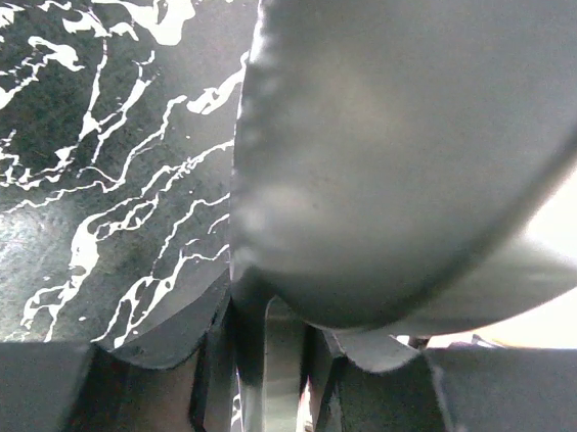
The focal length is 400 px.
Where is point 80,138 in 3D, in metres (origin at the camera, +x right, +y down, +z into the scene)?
(-0.109, -0.041, 0.206)

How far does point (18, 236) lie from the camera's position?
7.76 inches

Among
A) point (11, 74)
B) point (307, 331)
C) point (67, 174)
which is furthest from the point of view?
point (67, 174)

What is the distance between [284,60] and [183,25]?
0.183 metres

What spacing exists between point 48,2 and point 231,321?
0.176 metres

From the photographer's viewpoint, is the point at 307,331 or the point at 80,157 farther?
the point at 80,157

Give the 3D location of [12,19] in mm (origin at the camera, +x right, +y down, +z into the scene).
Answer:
(-122, -87, 174)

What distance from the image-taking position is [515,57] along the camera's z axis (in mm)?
49

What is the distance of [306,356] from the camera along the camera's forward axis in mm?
94

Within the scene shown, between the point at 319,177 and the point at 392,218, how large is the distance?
1.6 cm

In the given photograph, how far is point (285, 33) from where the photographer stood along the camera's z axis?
0.074m

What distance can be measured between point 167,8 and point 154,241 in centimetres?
13.7

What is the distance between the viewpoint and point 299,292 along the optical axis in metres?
0.082

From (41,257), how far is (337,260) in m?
0.195

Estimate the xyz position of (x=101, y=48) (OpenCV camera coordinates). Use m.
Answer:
(-0.095, -0.086, 0.202)

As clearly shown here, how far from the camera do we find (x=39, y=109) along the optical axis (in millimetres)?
189

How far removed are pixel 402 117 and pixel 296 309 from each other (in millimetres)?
45

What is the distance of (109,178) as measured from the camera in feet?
0.729

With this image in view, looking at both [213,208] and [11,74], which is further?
[213,208]

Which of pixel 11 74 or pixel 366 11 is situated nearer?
pixel 366 11

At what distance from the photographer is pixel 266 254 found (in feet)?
0.285

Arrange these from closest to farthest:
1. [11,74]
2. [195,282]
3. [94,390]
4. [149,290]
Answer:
[94,390] < [11,74] < [149,290] < [195,282]

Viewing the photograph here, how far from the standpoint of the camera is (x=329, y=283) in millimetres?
76
